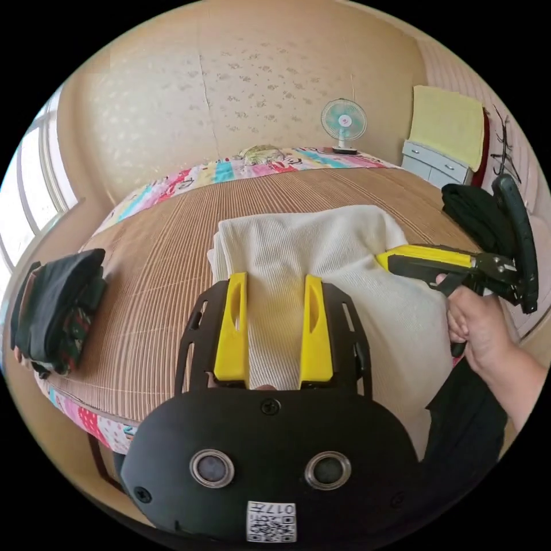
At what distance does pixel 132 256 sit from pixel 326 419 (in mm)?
497

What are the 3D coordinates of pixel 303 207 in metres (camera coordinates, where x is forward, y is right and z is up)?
(0.374, 0.067, 0.182)

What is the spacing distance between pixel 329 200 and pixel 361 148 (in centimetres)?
143.7

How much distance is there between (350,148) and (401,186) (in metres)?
0.810

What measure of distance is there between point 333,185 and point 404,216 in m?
0.250

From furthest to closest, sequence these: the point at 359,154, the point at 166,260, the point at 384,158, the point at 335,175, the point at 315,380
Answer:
the point at 384,158 > the point at 359,154 > the point at 335,175 > the point at 166,260 > the point at 315,380

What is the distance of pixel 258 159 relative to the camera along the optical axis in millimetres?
809

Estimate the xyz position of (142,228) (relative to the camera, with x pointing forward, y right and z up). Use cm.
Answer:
(42.2, -45.9, 18.1)

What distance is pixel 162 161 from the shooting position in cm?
89.0

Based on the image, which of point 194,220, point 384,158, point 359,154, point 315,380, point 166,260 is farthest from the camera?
point 384,158

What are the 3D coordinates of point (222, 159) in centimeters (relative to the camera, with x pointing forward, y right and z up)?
(100.7, -41.9, 94.5)

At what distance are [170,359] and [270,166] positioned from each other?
2.892ft

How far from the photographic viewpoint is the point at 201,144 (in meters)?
0.900

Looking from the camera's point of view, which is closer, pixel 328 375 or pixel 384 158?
pixel 328 375

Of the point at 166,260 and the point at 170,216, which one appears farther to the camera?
the point at 170,216

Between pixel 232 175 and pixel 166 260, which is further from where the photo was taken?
pixel 232 175

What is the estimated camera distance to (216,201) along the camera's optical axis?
1.500 ft

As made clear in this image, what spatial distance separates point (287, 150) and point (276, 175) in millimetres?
713

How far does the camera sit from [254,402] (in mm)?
47

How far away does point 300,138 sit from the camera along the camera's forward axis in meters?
1.011

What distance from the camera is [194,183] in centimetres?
66.1

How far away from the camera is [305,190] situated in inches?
17.63

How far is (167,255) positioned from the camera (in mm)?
302
